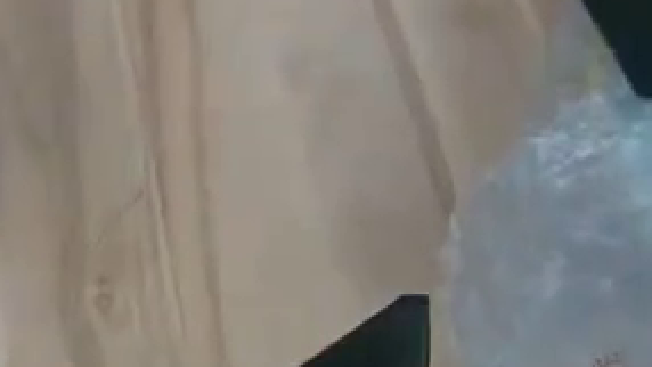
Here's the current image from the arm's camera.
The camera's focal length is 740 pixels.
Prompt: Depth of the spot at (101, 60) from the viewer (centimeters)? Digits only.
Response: 26.6

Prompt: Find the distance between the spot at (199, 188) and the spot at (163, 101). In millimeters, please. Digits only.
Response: 34

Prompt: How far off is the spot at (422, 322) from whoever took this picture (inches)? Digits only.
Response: 3.7

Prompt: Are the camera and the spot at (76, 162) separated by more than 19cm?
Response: yes

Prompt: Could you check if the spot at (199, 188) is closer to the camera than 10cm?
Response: no

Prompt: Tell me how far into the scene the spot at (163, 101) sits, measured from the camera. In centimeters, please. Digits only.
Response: 25.7

